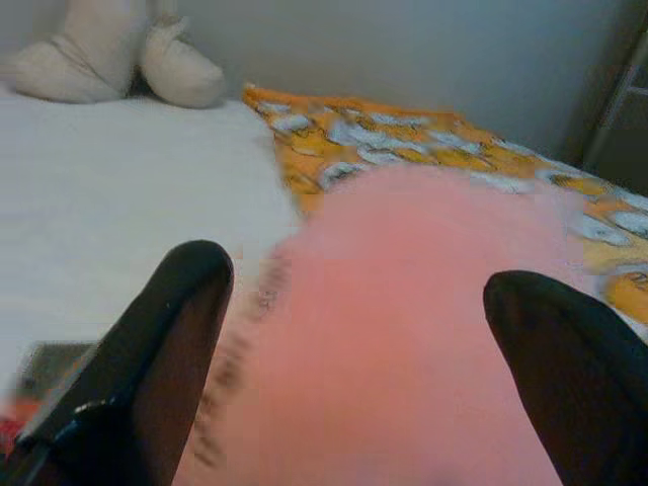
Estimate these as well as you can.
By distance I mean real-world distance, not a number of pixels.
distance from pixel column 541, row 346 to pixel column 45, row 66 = 1128 mm
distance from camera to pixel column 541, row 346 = 81 mm
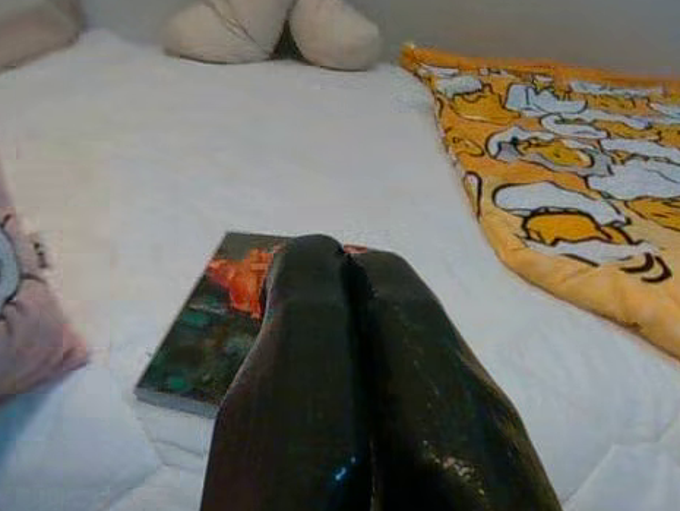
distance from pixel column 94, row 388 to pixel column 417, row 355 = 347 mm
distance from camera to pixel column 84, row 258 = 484 mm
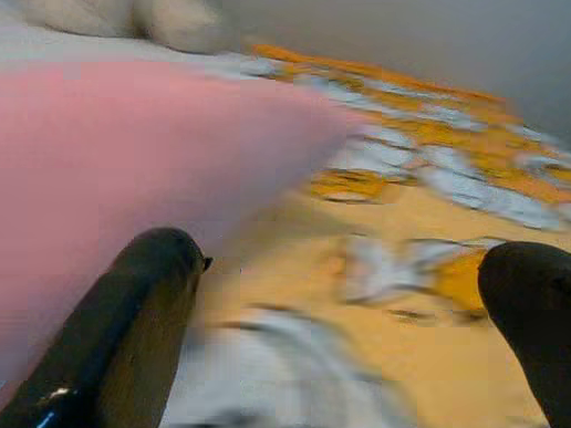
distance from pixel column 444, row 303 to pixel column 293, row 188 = 150 mm
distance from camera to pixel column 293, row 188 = 372 mm
